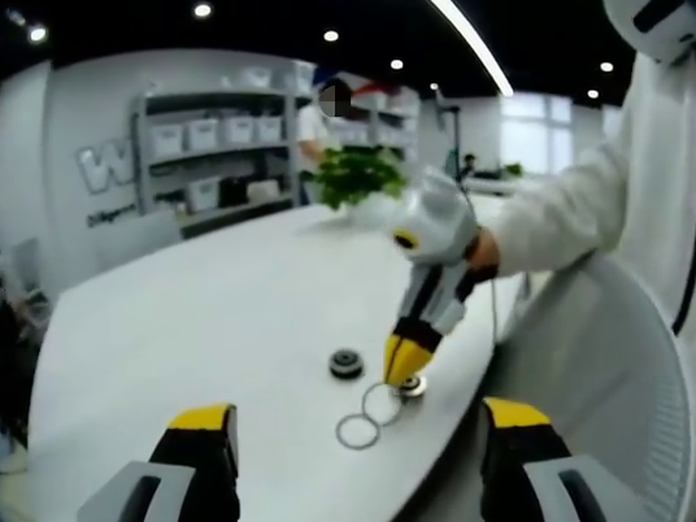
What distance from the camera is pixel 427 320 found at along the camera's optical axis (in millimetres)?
237

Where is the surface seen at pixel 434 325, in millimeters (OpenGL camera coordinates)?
(75, -55, -227)

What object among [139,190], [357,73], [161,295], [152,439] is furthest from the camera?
[357,73]

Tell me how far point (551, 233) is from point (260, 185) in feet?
8.929

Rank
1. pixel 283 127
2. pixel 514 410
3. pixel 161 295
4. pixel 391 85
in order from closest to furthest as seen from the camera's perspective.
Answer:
1. pixel 514 410
2. pixel 161 295
3. pixel 283 127
4. pixel 391 85

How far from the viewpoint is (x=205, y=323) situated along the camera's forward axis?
44.8 cm

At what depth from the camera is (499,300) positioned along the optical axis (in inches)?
18.28

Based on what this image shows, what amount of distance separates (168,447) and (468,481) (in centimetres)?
25.1

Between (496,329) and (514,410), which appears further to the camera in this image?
(496,329)

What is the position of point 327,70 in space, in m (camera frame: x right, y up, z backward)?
(-0.291, 2.704, -3.242)

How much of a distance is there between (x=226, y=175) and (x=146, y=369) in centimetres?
280.1

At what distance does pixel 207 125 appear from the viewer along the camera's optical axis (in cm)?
187.4

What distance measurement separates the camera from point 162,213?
3.572 feet

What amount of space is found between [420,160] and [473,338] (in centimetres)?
528.1

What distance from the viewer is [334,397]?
11.39 inches

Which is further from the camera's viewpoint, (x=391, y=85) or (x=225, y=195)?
(x=391, y=85)

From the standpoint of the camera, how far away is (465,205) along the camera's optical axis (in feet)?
0.771

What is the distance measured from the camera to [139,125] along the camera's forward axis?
1.461 metres

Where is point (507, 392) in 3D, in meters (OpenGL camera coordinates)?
(0.188, -0.153, -0.259)

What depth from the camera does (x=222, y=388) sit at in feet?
0.988

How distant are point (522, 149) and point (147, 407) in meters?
5.475

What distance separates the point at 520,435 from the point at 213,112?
312.2cm
